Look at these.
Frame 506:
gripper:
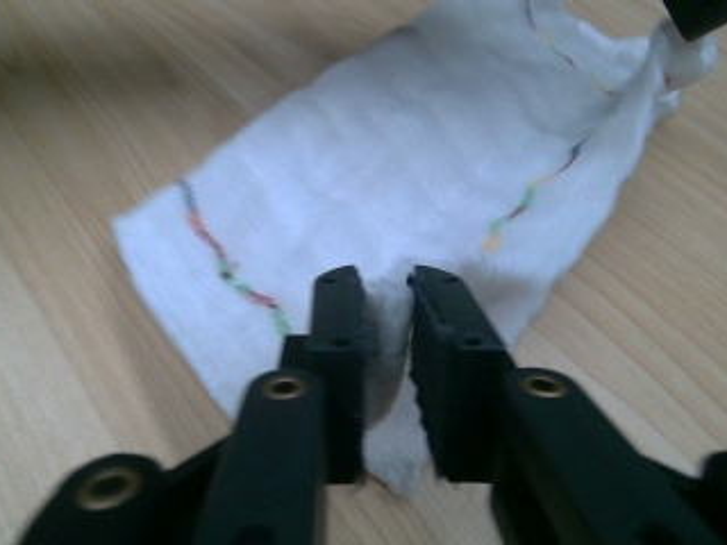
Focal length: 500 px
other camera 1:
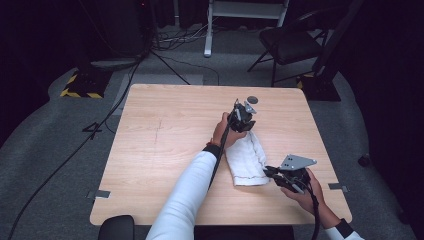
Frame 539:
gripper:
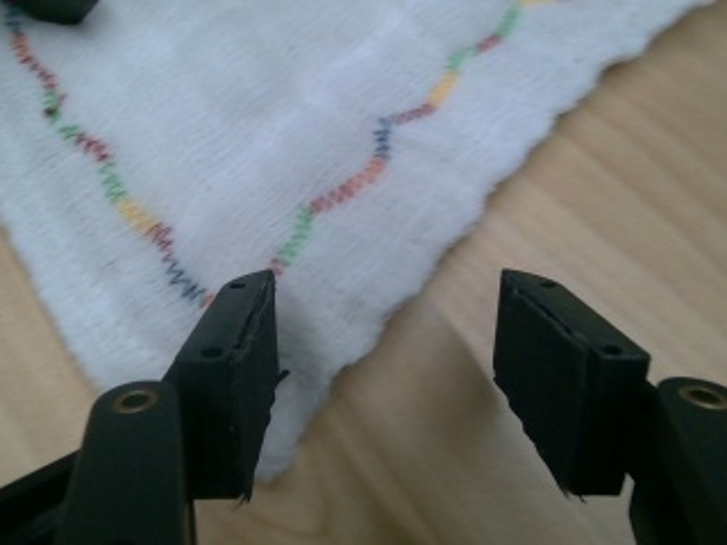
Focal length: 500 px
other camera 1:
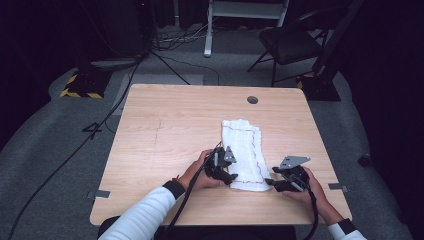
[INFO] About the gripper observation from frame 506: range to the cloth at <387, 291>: 0.10 meters
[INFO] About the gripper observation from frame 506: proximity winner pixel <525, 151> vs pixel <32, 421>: pixel <32, 421>
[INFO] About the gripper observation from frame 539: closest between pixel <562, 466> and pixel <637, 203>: pixel <562, 466>
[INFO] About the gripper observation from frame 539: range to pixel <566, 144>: 0.14 meters
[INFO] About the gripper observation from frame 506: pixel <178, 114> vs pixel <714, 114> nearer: pixel <178, 114>
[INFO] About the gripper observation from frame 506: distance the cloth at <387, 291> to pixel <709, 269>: 0.17 meters
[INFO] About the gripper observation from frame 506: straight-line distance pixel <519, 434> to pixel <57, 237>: 0.18 meters
